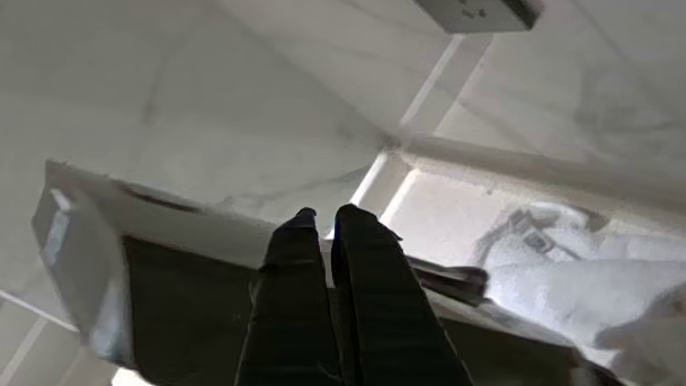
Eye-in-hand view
I'm trying to figure out if pixel column 546, row 223 or pixel column 198, row 241 is closer to the camera. Which?

Pixel column 198, row 241.

For pixel column 296, row 294 and pixel column 9, row 195, which is farther from the camera?

Pixel column 9, row 195.

Need depth of pixel column 8, row 217 from the camera.

Approximately 0.788 m.

Depth reading at pixel column 442, row 95?

Approximately 0.697 m.

In this photo, does pixel column 277, row 1 lie less than 1.3 m from the point the shot was taken from?

Yep.

